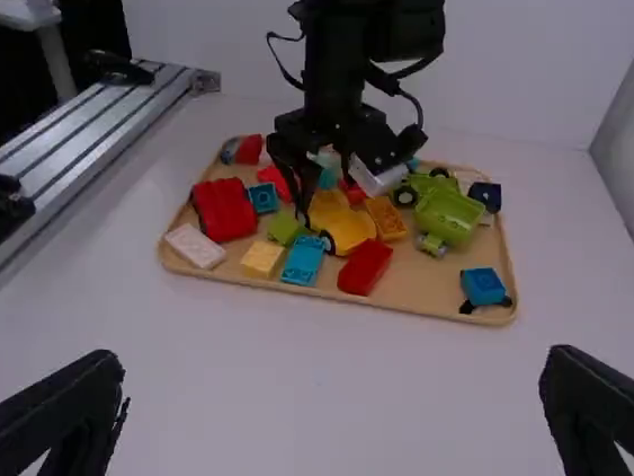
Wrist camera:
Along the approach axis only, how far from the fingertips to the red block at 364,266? approximately 0.307 metres
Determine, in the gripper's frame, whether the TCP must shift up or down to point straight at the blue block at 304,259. down
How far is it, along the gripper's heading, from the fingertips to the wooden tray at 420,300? approximately 0.293 metres
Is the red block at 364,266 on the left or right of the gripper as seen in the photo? right
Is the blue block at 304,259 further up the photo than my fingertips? yes
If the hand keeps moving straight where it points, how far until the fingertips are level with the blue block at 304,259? approximately 0.314 metres
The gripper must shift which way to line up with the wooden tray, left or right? right
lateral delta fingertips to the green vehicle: right: 0.129 metres
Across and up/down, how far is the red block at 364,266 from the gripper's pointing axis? right: 0.031 metres, then down: 0.173 metres
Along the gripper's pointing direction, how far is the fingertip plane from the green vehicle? approximately 0.375 metres
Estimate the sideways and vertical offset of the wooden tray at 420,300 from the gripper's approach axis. right: 0.088 metres, then down: 0.205 metres
